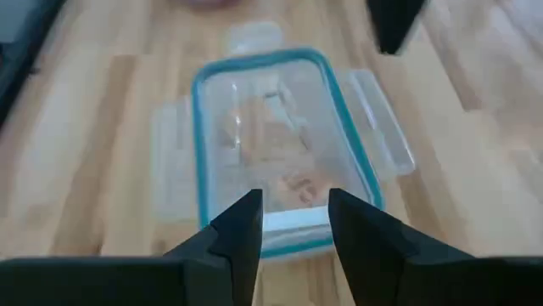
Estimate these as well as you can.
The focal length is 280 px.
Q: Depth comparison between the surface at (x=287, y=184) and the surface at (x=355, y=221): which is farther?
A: The surface at (x=287, y=184), by depth.
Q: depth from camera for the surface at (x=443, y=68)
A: Looks like 12.5 inches.
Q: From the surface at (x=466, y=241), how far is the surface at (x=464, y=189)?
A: ~1.9 inches
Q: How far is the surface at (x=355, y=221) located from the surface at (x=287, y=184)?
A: roughly 6.8 inches
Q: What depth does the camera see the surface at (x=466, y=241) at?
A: That's 8.9 inches.
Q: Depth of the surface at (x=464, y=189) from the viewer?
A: I'd say 9.7 inches.
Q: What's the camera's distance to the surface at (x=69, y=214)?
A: That's 9.7 inches.
